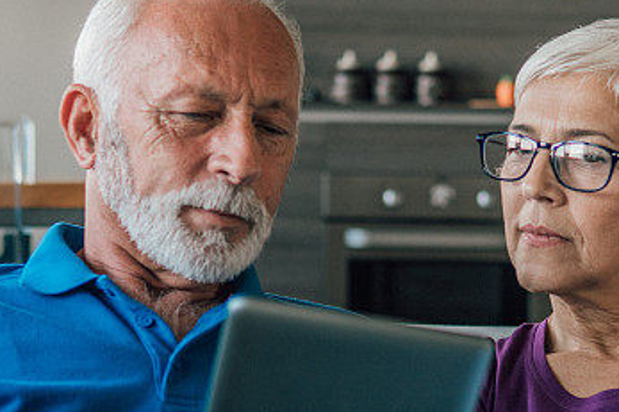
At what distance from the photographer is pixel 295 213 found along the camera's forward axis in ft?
14.5

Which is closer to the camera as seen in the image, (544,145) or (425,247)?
(544,145)

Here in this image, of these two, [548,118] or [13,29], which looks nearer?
[548,118]

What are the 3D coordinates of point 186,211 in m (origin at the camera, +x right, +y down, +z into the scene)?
(-0.14, 0.01, 1.42)

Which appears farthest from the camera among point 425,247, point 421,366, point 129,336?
point 425,247

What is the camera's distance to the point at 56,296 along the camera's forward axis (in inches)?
53.6

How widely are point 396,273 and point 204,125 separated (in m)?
3.02

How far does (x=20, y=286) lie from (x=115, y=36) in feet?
1.04

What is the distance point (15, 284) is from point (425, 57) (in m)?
3.59

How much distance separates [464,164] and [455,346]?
347 cm

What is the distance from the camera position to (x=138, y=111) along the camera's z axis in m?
1.45

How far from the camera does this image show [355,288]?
4.42 metres

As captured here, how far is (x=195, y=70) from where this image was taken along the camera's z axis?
1.43m

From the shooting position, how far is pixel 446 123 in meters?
4.39

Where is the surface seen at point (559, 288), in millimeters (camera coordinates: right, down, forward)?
(289, 95, 1459)

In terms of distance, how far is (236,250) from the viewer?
4.63 feet

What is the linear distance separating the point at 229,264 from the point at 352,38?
11.5ft

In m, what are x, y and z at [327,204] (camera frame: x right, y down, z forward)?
(0.06, -0.01, 4.39)

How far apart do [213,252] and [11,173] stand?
1707 mm

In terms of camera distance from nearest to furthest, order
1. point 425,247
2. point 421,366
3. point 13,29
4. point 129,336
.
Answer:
1. point 421,366
2. point 129,336
3. point 425,247
4. point 13,29

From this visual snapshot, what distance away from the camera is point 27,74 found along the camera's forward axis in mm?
5126

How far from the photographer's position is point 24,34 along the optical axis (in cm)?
511

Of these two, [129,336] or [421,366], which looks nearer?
[421,366]
